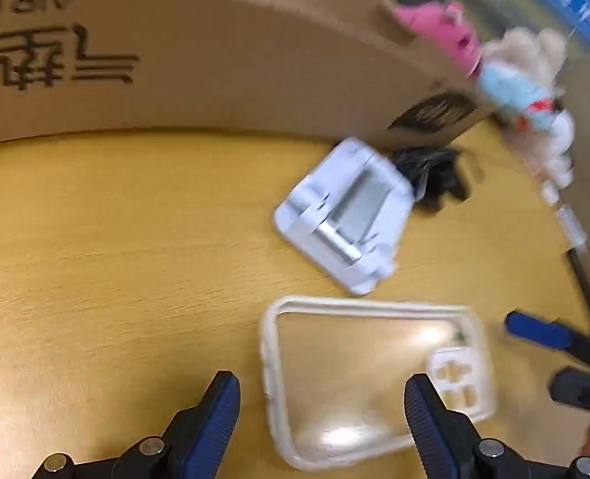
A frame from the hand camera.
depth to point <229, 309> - 14.2 centimeters
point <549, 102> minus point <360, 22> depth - 10.6 centimeters
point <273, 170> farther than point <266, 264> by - 3.4 centimeters
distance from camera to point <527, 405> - 21.2 centimeters
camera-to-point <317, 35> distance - 13.8 centimeters
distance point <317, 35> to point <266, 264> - 10.9 centimeters
